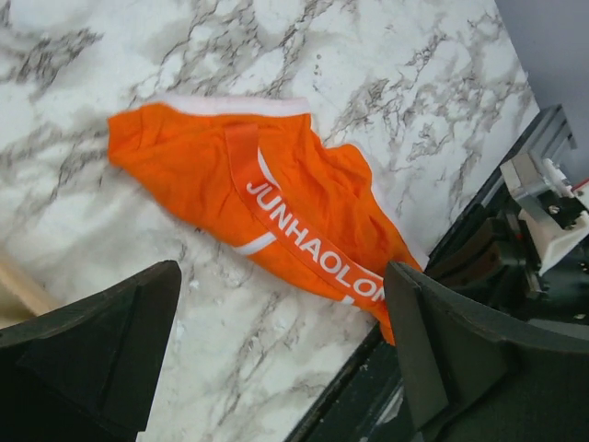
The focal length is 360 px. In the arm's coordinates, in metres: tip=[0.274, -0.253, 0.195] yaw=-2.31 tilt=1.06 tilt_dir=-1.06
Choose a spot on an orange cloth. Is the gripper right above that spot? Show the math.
Orange cloth: pixel (254, 180)
Where the gripper would land: (184, 266)
Error right in the picture ≈ 0.050 m
Error up in the picture ≈ 0.074 m
Picture right, in the arm's axes = (cos(yaw), sin(yaw)) = (cos(-2.31), sin(-2.31)) = (-0.674, -0.739)
Picture up, in the arm's axes = (-sin(yaw), cos(yaw)) = (0.739, -0.674)
Move = error right * picture right + error up * picture up = 0.050 * (-0.674, -0.739) + 0.074 * (0.739, -0.674) = (0.021, -0.087) m
Goal = tip + move = (0.274, -0.253) + (0.021, -0.087) = (0.295, -0.340) m
Length of the move = sqrt(0.021^2 + (-0.087)^2) = 0.089 m
Lined up (within 0.02 m)? 0.089 >= 0.02, so no
